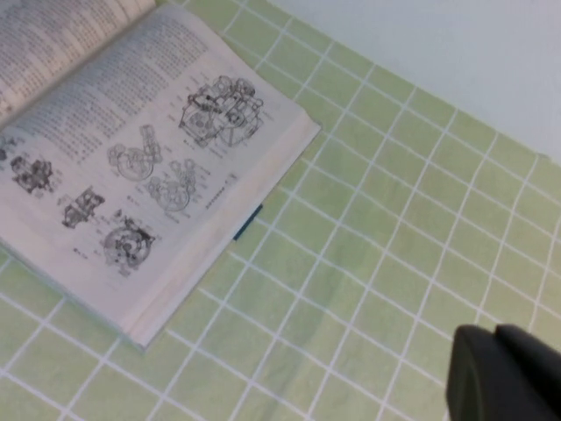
Range to the point at (x=534, y=326) (meters)? Number only.
0.469
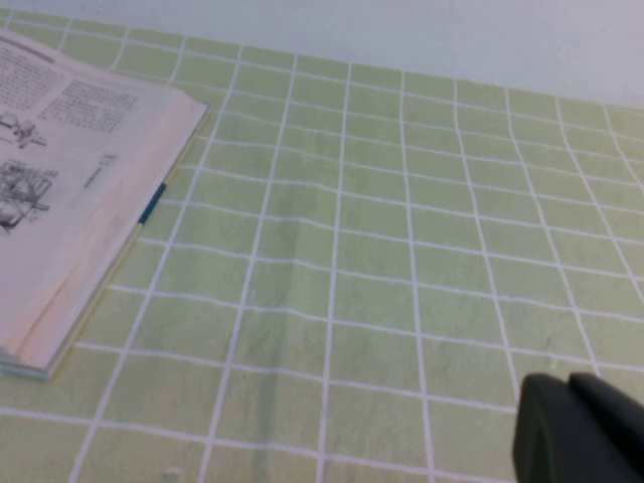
Range to the point at (x=334, y=159) (meters)? Number only.
0.444
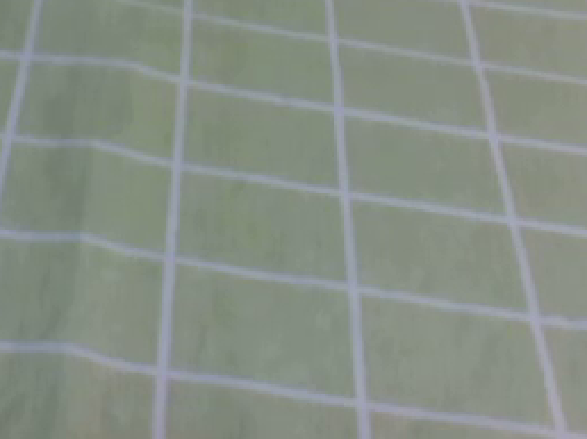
Range to the point at (x=221, y=12) (meters)? Number only.
0.447
